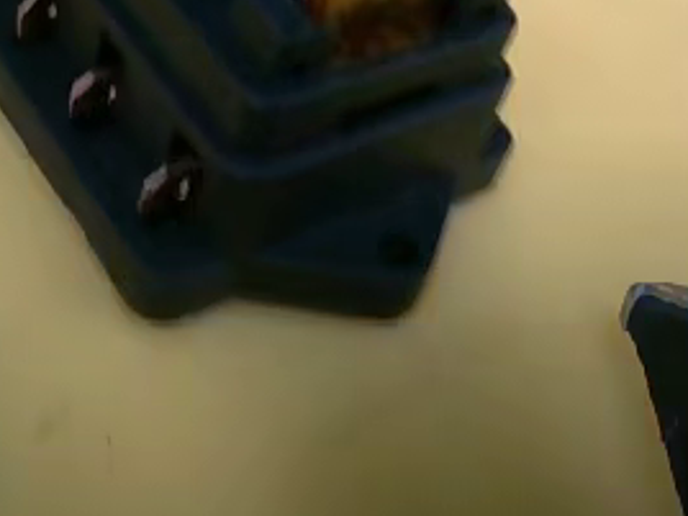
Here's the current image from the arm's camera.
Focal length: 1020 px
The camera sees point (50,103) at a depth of 11.4 cm.
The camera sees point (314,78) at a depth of 10.0 cm.
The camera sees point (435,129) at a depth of 11.3 cm.
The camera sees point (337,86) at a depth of 10.1 cm.
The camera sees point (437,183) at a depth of 12.0 cm.
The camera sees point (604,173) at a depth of 13.9 cm.
